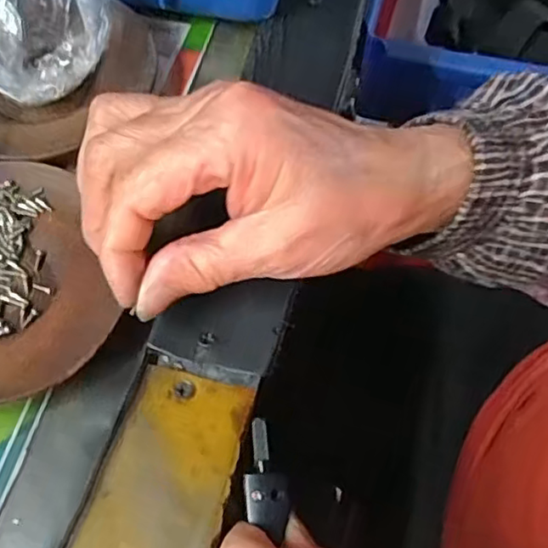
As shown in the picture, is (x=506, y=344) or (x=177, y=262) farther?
(x=506, y=344)

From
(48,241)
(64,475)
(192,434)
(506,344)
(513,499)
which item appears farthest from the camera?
(506,344)

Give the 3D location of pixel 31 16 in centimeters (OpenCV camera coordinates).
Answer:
(-12.3, -12.7, 31.1)

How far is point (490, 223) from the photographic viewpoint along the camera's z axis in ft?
0.858

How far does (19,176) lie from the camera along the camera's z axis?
0.879 ft

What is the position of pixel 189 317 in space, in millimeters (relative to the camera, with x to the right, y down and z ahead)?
(-35, 18, 244)

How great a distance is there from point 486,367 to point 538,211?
0.675ft

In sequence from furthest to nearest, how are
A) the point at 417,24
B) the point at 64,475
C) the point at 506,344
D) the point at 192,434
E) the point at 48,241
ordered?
the point at 417,24 > the point at 506,344 > the point at 48,241 > the point at 192,434 > the point at 64,475

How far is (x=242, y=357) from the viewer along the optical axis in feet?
0.783

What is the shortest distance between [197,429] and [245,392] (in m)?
0.024

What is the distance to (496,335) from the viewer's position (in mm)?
440

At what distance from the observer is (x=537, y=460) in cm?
31.6

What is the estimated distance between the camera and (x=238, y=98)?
19.5cm

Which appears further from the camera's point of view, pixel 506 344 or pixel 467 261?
pixel 506 344

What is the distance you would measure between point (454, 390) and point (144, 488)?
0.288m

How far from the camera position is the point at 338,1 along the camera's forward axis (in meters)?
0.357

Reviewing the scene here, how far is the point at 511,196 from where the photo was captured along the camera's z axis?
254mm

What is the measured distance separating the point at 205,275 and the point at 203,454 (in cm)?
6.8

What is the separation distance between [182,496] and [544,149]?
18.6 centimetres

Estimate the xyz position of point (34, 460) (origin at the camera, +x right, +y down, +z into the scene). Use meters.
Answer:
(-0.089, 0.069, 0.210)

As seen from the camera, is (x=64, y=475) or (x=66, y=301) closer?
(x=64, y=475)

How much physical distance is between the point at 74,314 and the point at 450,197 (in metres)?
0.148

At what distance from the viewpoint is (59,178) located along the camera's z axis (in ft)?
0.878
